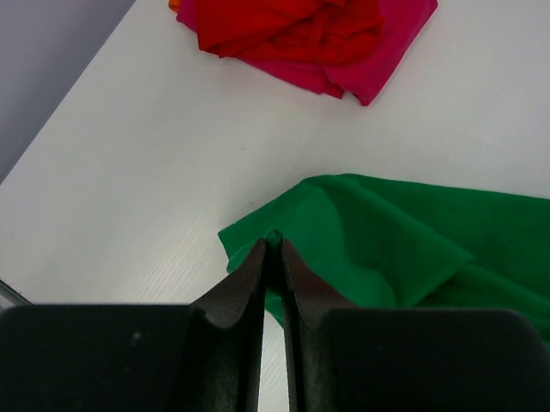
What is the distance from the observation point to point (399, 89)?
411 mm

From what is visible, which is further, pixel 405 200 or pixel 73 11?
pixel 73 11

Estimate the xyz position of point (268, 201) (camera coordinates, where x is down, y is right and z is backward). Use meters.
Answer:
(-0.005, -0.008, -0.405)

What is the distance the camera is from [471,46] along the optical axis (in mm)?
412

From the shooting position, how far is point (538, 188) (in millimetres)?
384

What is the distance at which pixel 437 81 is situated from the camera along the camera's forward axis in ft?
1.34

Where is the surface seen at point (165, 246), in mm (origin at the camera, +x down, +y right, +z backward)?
(48, -127, -407)

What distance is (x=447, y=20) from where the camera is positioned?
0.42 m

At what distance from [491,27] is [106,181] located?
1.648 ft

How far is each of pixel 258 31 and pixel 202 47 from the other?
6.7 cm

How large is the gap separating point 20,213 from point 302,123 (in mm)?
359

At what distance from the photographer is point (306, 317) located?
2.80 inches

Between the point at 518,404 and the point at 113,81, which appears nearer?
the point at 518,404

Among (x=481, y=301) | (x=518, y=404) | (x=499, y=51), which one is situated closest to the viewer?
(x=518, y=404)

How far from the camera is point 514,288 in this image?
35.9cm

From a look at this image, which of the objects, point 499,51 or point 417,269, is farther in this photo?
point 499,51

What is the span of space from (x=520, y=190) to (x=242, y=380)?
0.43 metres

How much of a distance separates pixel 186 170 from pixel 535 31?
1.472 feet

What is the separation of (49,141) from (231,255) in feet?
0.90

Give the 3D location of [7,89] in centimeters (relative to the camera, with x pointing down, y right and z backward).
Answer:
(-13.7, -31.5, -41.1)

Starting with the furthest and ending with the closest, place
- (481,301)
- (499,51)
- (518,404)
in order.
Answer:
(499,51) > (481,301) > (518,404)

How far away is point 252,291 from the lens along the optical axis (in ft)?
0.30

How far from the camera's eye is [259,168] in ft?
1.35
